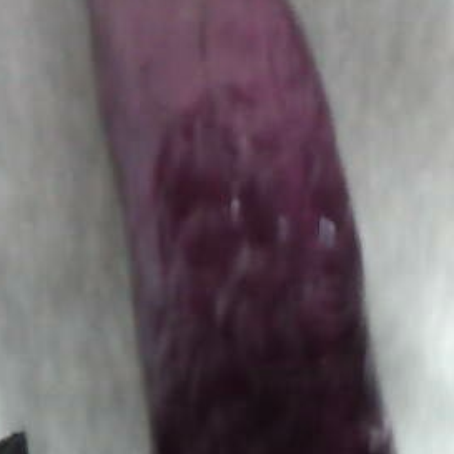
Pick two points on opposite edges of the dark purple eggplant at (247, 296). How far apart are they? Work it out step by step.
Actual size ≈ 3.8 cm
Opposite edges: (135, 313), (362, 280)
Apparent size = √((362 - 135)² + (313 - 280)²) = 229 px
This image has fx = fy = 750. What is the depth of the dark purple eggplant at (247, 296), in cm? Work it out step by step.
Depth = focal length × actual size / apparent size = 750 × 3.8 / 229 = 12.4 cm
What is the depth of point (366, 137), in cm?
14.5
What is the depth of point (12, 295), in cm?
14.8
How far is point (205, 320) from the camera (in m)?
0.11
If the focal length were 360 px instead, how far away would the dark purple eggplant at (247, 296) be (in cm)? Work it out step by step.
Depth = focal length × actual size / apparent size = 360 × 3.8 / 229 = 6.0 cm
